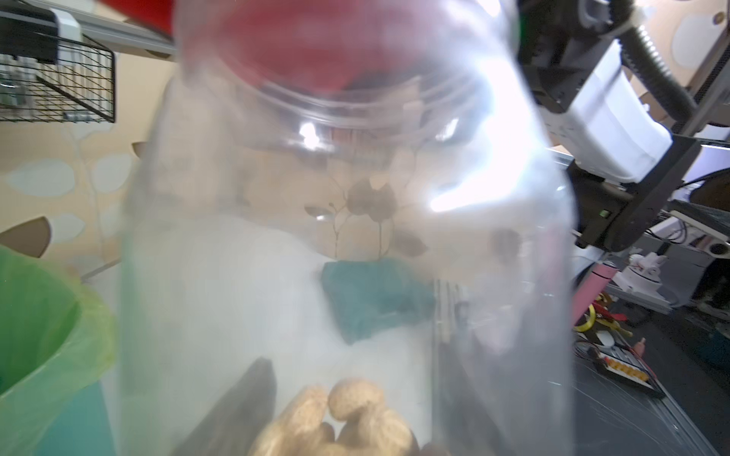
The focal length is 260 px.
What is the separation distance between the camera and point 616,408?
537 mm

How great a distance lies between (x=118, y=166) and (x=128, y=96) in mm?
132

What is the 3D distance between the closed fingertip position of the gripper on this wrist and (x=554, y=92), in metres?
0.23

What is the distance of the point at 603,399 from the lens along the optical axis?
1.799 ft

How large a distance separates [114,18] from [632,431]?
119.6 centimetres

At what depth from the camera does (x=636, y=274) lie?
39.89 inches

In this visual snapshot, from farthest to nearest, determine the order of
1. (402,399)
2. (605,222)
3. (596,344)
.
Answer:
(596,344)
(605,222)
(402,399)

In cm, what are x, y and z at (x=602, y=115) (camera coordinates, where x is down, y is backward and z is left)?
(-9.3, -22.5, -21.1)

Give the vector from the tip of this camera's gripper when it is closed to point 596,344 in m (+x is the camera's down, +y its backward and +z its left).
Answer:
(0.247, -0.595, -0.633)

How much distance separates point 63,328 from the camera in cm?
17.8

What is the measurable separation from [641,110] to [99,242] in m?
0.86

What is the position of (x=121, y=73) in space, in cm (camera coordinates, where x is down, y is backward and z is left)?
(-27.1, -47.6, 45.5)

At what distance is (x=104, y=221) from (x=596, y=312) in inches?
50.25

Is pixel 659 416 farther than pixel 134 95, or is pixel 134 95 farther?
pixel 659 416

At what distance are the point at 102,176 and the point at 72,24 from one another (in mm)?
321

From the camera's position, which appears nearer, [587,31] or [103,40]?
[587,31]

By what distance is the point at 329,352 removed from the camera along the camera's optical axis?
268 millimetres

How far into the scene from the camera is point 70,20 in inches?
10.55

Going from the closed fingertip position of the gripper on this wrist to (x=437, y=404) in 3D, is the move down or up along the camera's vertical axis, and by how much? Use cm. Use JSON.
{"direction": "down", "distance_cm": 11.7}

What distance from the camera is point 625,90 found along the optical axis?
0.724 feet

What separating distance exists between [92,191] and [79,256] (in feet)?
0.40

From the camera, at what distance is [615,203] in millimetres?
313

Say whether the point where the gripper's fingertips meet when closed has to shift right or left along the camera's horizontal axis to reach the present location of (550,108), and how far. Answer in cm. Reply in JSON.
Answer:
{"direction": "right", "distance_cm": 15.7}

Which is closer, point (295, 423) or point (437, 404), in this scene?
point (295, 423)

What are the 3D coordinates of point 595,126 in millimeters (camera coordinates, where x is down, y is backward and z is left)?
(-86, -230, -210)

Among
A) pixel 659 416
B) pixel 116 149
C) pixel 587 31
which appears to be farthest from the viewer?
pixel 659 416

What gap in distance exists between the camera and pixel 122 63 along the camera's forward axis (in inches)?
18.58
